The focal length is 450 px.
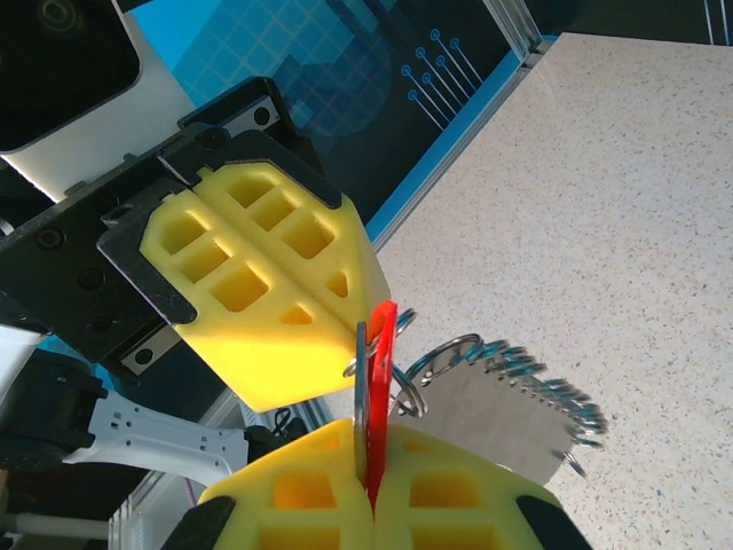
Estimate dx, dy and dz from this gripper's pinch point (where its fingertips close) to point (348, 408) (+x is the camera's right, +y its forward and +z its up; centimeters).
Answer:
(-3.1, 58.1, -15.9)

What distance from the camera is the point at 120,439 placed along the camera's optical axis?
443 mm

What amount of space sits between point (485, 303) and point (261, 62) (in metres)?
0.475

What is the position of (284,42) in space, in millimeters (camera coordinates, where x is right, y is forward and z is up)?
(-123, 657, 349)

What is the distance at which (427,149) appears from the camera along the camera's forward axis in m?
0.850

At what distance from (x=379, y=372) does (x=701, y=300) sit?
48.7cm

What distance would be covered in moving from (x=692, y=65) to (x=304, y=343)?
678 mm

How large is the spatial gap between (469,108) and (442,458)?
85.3 cm

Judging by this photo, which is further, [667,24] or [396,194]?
[396,194]

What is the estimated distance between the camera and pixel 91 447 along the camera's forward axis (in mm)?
419

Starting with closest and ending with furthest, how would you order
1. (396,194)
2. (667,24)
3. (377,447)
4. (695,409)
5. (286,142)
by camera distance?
1. (377,447)
2. (286,142)
3. (695,409)
4. (667,24)
5. (396,194)

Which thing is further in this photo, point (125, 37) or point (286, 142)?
point (286, 142)

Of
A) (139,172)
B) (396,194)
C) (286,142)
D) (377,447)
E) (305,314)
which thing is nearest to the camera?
(377,447)

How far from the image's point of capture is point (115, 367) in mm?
149

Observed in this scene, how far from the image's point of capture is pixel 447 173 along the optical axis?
0.766 meters

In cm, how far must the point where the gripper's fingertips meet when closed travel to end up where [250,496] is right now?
3.5

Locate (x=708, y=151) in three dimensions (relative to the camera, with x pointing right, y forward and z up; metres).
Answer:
(0.376, 0.491, 0.141)

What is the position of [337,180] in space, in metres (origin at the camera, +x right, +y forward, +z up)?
(-0.055, 0.803, 0.177)

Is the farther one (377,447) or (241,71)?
(241,71)

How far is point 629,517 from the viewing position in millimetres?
395

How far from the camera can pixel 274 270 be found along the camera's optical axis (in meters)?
0.099

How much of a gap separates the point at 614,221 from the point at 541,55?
39.2 centimetres

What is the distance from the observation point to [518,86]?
0.749 m

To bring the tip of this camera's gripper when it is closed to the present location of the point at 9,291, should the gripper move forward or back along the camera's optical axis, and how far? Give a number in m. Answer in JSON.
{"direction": "forward", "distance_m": 0.020}

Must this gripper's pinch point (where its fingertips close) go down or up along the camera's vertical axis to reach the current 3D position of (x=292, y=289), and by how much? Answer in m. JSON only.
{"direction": "up", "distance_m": 0.033}

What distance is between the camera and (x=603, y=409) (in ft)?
1.469

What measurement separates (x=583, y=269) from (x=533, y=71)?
392 mm
